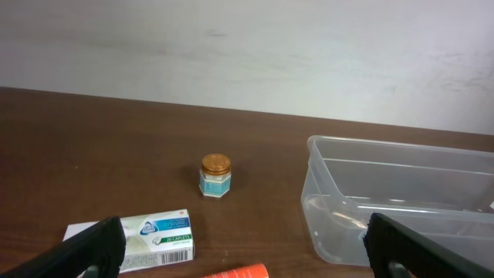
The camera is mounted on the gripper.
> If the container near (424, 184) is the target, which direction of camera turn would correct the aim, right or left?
right
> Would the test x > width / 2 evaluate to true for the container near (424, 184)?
yes
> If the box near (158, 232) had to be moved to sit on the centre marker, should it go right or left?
right
